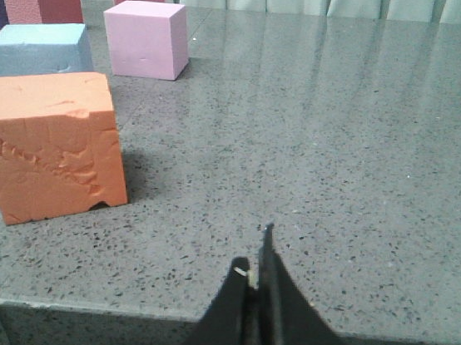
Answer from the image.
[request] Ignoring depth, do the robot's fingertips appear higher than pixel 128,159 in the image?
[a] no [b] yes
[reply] a
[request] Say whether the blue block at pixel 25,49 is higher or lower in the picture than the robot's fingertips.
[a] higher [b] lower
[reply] a
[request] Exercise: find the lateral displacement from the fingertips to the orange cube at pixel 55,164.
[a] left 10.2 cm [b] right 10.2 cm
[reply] a
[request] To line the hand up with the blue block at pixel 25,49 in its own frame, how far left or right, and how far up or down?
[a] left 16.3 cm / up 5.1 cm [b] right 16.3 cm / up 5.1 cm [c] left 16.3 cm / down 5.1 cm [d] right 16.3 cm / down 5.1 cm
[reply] a
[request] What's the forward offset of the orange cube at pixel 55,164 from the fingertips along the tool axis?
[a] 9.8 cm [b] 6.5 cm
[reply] a
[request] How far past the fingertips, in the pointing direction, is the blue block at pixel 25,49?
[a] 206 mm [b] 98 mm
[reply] a
